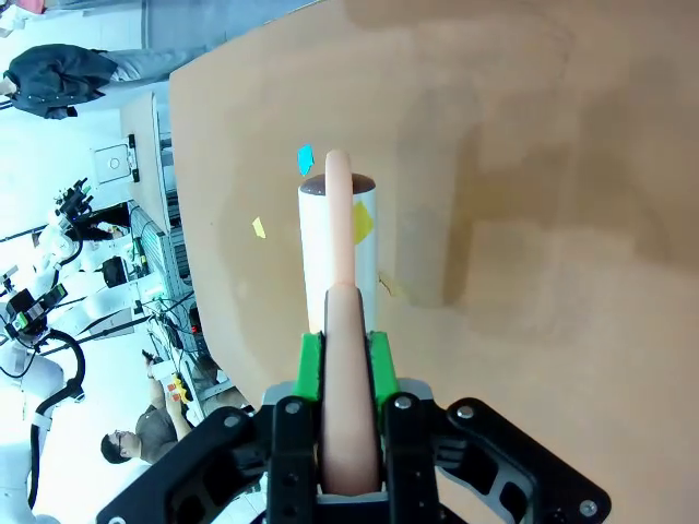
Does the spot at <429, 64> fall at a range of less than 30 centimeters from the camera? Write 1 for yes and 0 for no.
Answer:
1
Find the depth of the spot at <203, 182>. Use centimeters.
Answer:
About 57 centimeters
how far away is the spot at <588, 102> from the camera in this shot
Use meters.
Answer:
About 0.15 meters
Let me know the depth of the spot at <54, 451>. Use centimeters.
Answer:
About 226 centimeters
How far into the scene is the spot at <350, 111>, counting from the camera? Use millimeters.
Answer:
About 278 millimeters
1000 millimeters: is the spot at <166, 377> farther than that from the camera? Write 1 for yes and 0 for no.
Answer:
1
